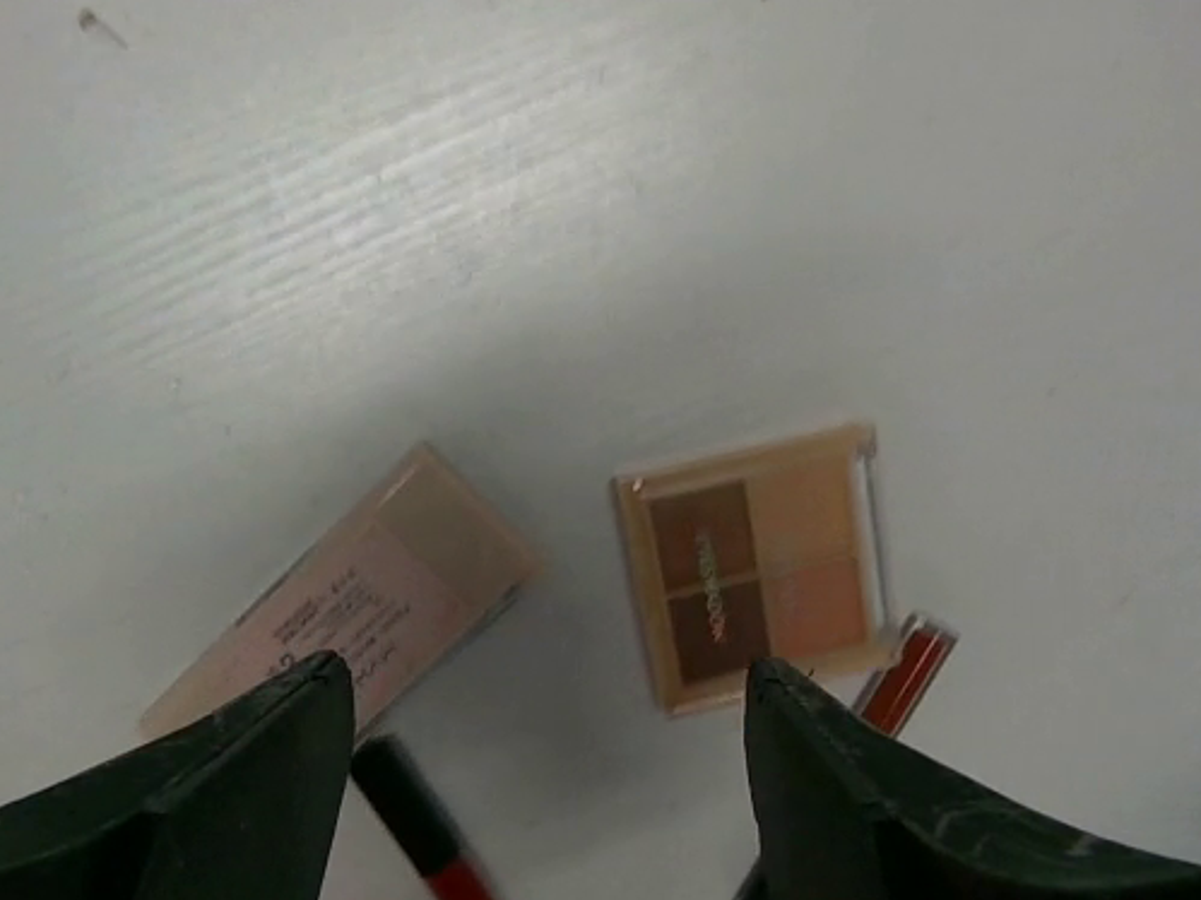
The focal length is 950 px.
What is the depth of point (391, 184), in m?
0.220
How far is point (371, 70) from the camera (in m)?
0.213
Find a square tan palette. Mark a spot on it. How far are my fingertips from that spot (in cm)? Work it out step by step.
Where the fingertips would meet: pixel (544, 676), depth: about 14.9 cm
Square tan palette: pixel (754, 547), depth: about 25.0 cm
Ahead = object depth - fingertip depth = 25.0 - 14.9 = 10.1 cm
Right of the fingertips: about 5.2 cm
Down from the fingertips: about -2.3 cm
Distance = sqrt(ahead^2 + right^2 + down^2) = sqrt(10.1^2 + 5.2^2 + (-2.3)^2) = 11.6 cm
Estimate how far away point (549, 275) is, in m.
0.230
